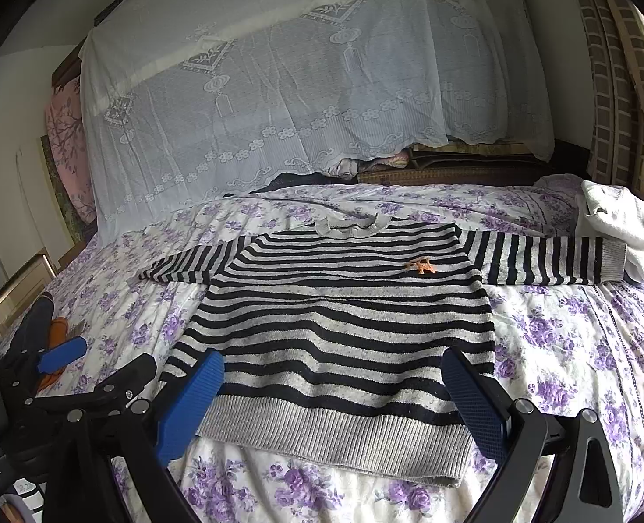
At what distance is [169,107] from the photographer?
756 millimetres

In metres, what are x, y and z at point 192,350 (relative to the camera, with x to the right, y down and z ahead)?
(-0.172, 0.115, 0.315)

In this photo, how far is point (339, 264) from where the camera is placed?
437 mm

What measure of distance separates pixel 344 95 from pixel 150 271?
710 mm

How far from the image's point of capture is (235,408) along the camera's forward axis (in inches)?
8.74

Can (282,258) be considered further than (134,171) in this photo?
No

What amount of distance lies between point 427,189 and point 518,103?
1.669 feet

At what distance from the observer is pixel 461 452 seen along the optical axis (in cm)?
15.6

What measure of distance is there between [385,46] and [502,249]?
671 millimetres

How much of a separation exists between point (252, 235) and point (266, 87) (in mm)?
520

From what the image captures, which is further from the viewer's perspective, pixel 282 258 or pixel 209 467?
pixel 282 258

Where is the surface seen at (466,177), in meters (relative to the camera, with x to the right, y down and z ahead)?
(0.452, -0.272, 0.735)

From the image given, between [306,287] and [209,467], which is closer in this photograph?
[209,467]

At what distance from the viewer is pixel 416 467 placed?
156 millimetres

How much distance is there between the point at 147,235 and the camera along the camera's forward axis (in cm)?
81.2

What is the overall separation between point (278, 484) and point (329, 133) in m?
0.86

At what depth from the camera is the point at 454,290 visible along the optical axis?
32.0cm

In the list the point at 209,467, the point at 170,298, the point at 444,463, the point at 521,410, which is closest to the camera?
the point at 521,410

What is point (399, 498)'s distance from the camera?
140 millimetres

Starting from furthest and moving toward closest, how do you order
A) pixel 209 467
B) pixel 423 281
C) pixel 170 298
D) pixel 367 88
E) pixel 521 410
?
pixel 367 88, pixel 170 298, pixel 423 281, pixel 209 467, pixel 521 410

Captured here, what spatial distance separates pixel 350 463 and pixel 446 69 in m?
0.91

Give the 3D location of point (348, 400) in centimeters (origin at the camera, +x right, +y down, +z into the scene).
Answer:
(2.3, 12.6, 22.2)

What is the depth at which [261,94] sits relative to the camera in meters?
0.75
